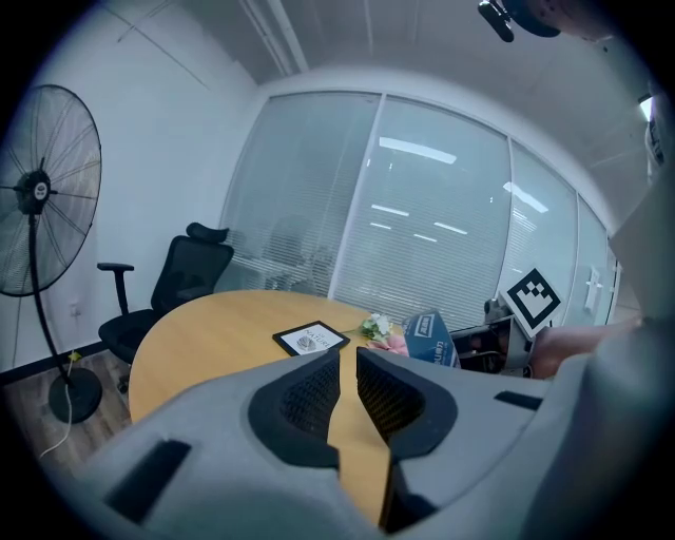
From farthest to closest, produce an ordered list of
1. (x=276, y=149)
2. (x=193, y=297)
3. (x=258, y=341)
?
1. (x=276, y=149)
2. (x=193, y=297)
3. (x=258, y=341)

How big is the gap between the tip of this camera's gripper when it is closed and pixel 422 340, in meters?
0.087

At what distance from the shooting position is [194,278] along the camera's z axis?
81.3cm

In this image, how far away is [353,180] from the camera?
0.924 m

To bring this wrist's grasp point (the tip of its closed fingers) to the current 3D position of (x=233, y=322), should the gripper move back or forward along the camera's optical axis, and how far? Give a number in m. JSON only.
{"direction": "forward", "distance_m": 0.326}

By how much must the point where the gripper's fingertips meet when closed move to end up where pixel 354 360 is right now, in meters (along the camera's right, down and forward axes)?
(0.032, 0.212, 0.326)

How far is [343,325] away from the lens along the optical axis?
2.136ft

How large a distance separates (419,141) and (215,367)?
142.8cm

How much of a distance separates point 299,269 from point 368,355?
972 mm

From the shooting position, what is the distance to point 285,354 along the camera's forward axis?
1.244ft

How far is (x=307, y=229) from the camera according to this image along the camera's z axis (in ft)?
3.268

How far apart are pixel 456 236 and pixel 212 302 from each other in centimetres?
125.9

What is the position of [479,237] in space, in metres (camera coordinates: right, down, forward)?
(0.859, -0.204, 0.804)

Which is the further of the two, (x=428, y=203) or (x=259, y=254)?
(x=259, y=254)

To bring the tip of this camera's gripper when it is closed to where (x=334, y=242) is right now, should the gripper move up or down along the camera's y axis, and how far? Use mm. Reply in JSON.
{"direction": "up", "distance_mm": 229}

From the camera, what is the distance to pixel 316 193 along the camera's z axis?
970 millimetres

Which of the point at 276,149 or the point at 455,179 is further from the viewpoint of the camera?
the point at 276,149

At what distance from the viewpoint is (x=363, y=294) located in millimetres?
950

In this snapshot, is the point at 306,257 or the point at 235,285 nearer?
the point at 306,257

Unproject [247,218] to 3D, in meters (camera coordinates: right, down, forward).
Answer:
(-0.701, -0.387, 1.063)

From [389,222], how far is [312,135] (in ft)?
2.785

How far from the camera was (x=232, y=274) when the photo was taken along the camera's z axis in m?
1.119

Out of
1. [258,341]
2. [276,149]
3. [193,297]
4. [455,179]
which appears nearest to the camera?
[258,341]

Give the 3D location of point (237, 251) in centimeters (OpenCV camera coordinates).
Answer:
(-79.1, -14.6, 109.5)

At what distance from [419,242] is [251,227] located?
3.739 ft

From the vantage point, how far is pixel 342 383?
332mm

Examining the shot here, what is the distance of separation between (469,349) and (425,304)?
82.6 centimetres
